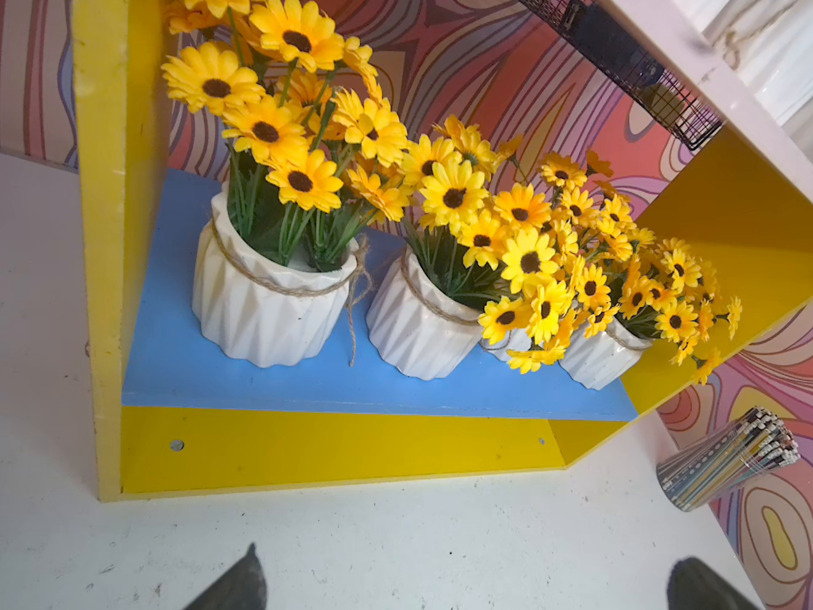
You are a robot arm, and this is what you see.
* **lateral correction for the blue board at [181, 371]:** Left by 16.7 centimeters
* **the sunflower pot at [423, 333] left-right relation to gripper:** Left
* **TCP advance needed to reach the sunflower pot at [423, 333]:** 21.1 centimeters
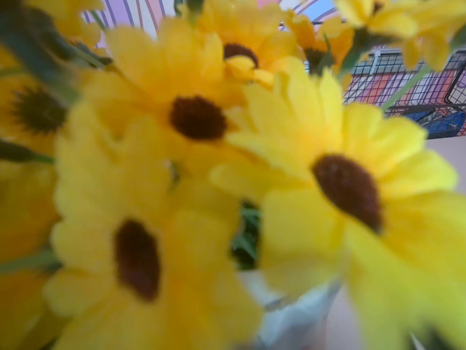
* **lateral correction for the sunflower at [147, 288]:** Left by 3.1 centimeters
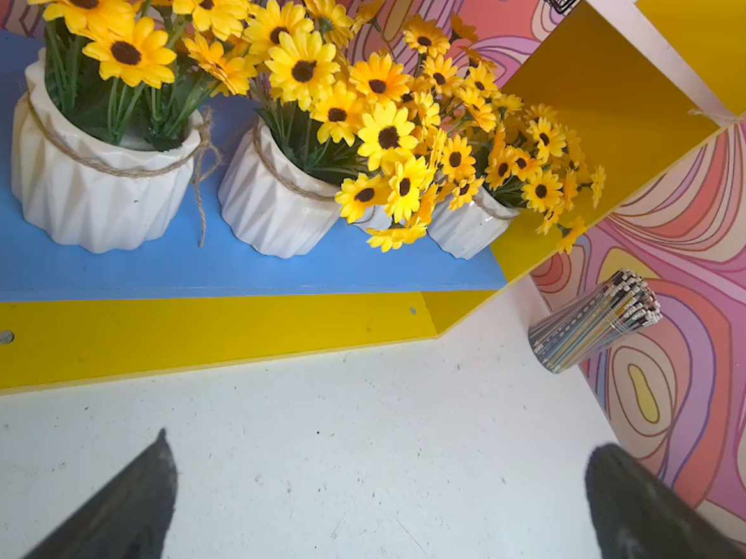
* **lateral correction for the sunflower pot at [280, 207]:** Left by 6.7 centimeters
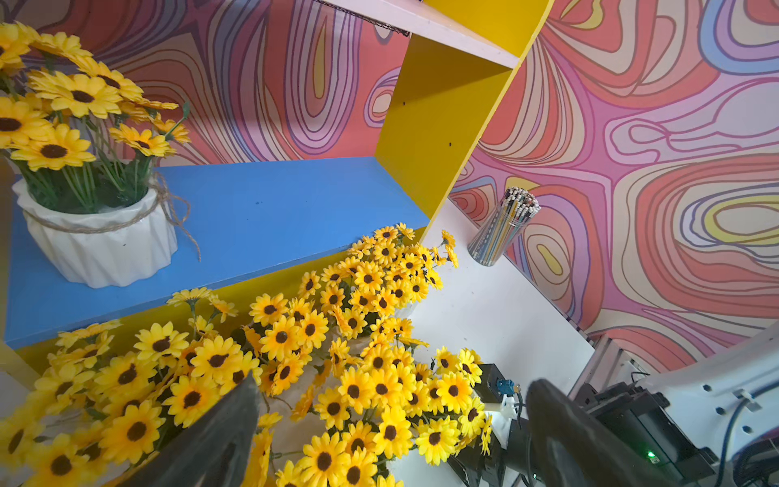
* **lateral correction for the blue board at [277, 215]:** Left by 16.0 centimeters
